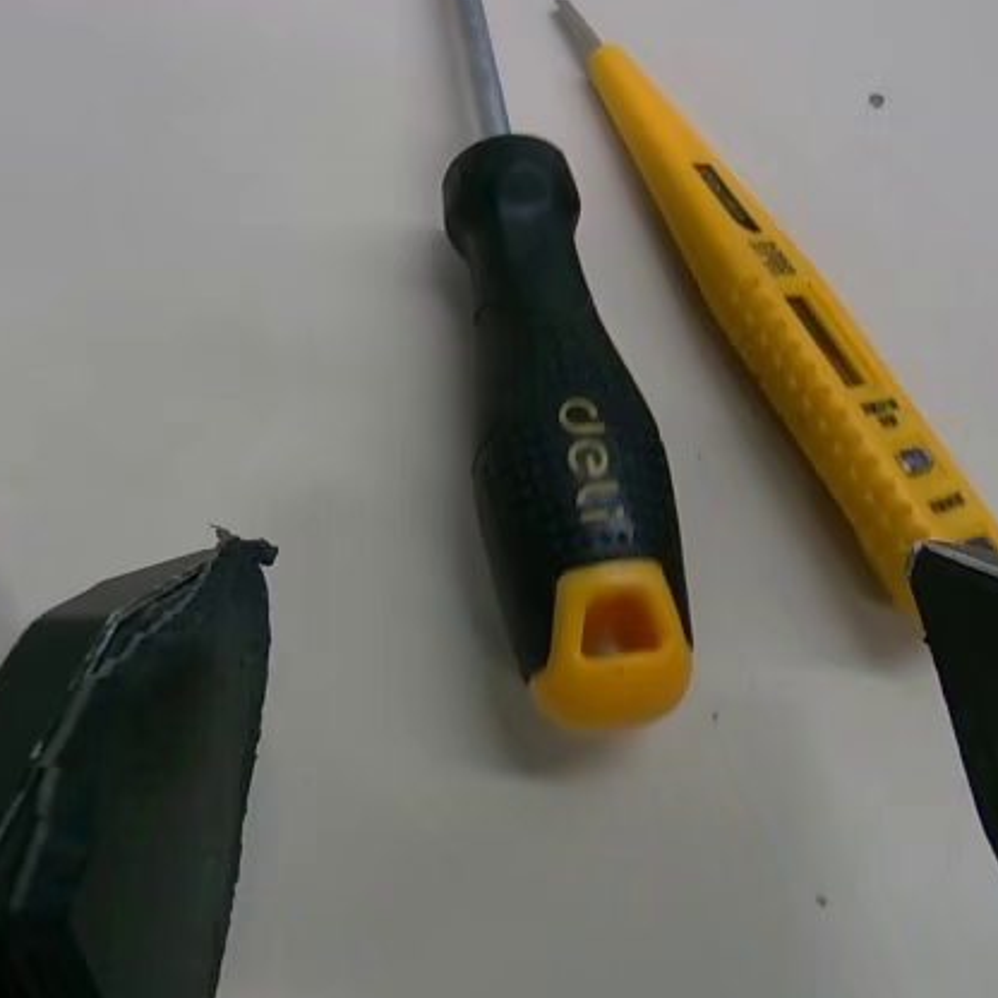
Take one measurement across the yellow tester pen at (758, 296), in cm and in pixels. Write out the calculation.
Real size ~ 1.7 cm
Endpoints: (717, 325), (809, 260)
Apparent size = sqrt((809 - 717)**2 + (325 - 260)**2) = 113 px
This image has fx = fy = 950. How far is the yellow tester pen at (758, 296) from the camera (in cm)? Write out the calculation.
Distance from the camera = focal length * real size / apparent size = 950 * 1.7 / 113 = 14.3 cm
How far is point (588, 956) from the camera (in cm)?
11.1
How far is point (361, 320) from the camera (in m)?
0.14
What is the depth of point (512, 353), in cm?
13.4
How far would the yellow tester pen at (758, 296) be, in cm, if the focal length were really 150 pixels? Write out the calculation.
Distance from the camera = focal length * real size / apparent size = 150 * 1.7 / 113 = 2.3 cm
